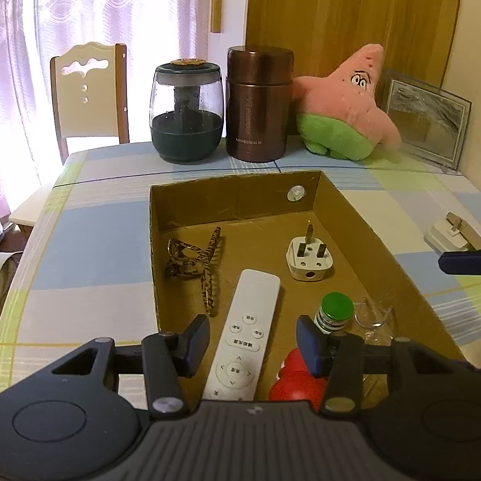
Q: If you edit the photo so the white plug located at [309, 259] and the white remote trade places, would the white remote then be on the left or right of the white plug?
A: right
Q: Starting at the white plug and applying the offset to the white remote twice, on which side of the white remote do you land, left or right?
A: left
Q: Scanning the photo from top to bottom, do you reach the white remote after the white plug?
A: yes
